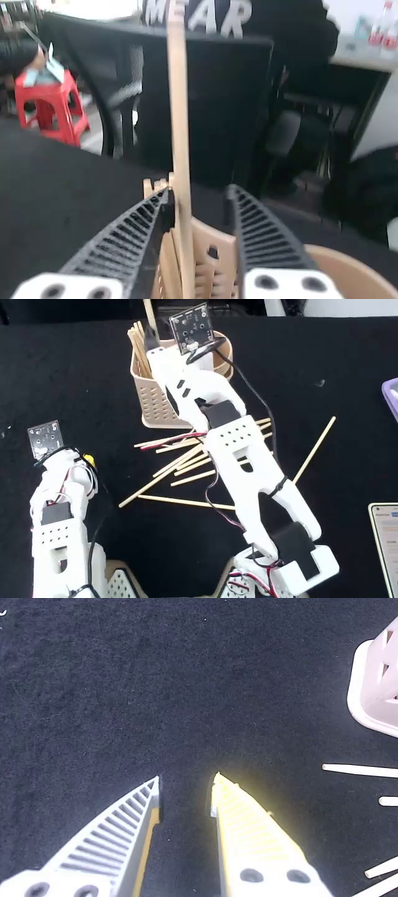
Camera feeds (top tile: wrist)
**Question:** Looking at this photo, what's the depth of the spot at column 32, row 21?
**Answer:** Maybe 68.7 in.

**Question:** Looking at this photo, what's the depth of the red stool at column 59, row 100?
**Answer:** Maybe 56.7 in.

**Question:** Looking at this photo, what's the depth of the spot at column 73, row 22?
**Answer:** Maybe 19.9 in.

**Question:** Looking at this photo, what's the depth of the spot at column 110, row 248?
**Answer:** Maybe 3.5 in.

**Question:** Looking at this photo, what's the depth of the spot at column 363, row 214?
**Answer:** Maybe 43.4 in.

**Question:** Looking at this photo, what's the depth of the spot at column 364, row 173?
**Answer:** Maybe 44.2 in.

